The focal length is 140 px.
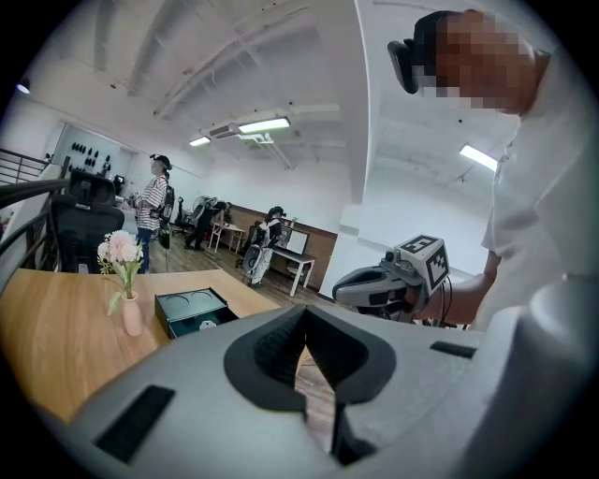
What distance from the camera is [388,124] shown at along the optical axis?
5.637 ft

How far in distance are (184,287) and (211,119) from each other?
450.8 centimetres

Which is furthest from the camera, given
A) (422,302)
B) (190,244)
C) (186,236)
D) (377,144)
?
(186,236)

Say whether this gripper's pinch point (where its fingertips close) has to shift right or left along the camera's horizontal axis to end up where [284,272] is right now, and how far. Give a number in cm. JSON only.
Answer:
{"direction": "left", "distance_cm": 42.3}

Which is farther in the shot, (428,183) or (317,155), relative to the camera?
(317,155)

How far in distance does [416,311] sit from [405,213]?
120.05 inches

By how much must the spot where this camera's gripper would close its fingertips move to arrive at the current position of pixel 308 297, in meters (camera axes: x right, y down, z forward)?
(0.137, 1.171, 2.619)

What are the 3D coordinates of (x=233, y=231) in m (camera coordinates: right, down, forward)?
(-2.038, -0.155, 4.021)

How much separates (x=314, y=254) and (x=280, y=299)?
53.06 inches

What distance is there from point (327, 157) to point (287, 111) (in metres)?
1.383

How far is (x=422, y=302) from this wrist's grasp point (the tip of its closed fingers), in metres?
0.190

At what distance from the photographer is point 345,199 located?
304.0 cm

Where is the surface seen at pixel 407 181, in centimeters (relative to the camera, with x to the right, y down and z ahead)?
(223.5, -115.4, 245.9)

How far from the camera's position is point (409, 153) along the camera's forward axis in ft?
6.781

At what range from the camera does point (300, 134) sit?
2.300 m

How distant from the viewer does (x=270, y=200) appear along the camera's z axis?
145.16 inches

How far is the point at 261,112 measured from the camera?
237.9 centimetres

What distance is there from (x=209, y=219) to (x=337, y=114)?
11.465ft

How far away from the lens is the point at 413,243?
0.211 m

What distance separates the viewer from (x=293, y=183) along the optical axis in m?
3.507

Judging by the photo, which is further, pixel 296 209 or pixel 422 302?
pixel 296 209

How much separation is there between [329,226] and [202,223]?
3.015 metres

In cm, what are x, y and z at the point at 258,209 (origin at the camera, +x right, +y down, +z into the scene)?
(-117.9, -76.9, 380.2)

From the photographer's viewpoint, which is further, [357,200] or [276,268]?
[276,268]

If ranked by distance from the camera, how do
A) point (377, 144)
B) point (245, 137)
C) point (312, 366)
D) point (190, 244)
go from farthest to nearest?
point (190, 244)
point (245, 137)
point (377, 144)
point (312, 366)

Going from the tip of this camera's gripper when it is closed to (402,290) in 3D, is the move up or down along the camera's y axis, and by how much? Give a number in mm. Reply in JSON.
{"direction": "down", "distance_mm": 26}

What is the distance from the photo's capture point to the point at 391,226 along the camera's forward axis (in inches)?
100.57
